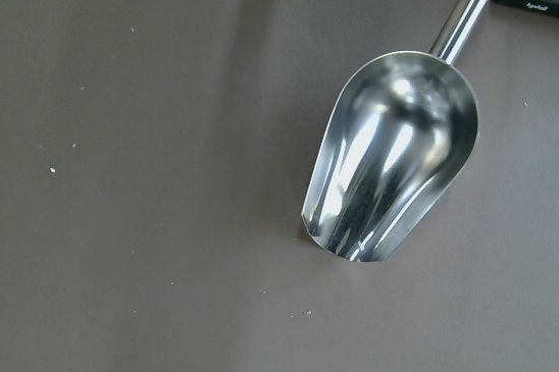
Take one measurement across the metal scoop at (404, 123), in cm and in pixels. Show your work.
Real size ≈ 16.8 cm
Edge pixels: (352, 260), (440, 32)
Size in pixels = √((440 − 352)² + (260 − 32)²) = 244 px
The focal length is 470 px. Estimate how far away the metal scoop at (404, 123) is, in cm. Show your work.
Depth = focal length × real size ÷ size in pixels = 470 × 16.8 ÷ 244 = 32.4 cm
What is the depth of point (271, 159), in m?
0.352
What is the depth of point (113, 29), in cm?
35.0
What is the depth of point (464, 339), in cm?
35.4
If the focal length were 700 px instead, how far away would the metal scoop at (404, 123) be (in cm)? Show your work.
Depth = focal length × real size ÷ size in pixels = 700 × 16.8 ÷ 244 = 48.2 cm
